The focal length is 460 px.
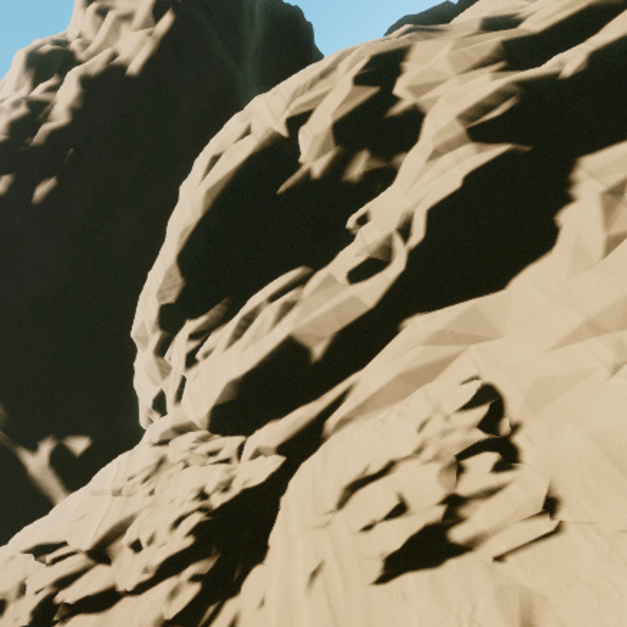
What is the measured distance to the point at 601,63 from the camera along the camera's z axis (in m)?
12.4

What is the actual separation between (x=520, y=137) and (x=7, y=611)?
21.2 m

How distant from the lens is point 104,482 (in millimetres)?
14528

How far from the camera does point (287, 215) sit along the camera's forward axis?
15.5 metres

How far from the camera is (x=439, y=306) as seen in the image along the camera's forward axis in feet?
43.3

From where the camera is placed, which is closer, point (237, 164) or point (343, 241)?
point (343, 241)

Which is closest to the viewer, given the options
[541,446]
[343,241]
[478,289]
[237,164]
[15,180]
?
[541,446]

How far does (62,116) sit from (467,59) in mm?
26413

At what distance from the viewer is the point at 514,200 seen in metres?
13.1

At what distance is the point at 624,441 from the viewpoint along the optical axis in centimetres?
875

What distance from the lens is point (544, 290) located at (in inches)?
468

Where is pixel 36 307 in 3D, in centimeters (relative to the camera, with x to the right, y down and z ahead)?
(-1860, -37, 2865)

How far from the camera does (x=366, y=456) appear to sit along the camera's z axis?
1081 cm

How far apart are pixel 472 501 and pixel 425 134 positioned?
10118 mm

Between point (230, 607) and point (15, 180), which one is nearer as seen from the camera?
point (230, 607)

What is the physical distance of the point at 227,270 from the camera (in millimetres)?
15788

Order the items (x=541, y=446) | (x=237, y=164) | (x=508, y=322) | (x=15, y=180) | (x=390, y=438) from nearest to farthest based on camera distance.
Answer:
(x=541, y=446) < (x=390, y=438) < (x=508, y=322) < (x=237, y=164) < (x=15, y=180)

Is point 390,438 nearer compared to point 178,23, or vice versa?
point 390,438

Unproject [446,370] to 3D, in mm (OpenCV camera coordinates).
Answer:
(3277, 1452, 12145)

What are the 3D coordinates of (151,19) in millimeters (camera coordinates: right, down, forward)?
(-11310, -20321, 30399)

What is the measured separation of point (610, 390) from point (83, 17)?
41.5 metres

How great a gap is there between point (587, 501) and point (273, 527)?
22.9 ft

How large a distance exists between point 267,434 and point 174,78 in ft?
88.8
